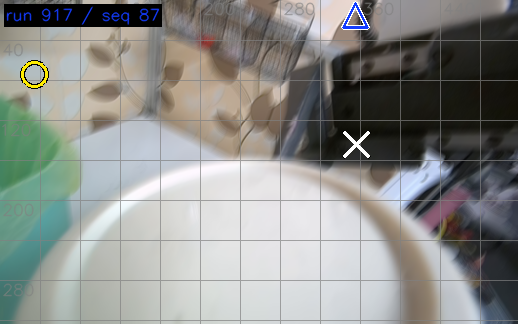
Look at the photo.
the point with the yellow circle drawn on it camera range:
0.449 metres.
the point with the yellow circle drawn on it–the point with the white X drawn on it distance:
0.676 metres.
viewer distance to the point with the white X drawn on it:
0.145 metres.
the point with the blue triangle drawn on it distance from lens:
0.551 metres.
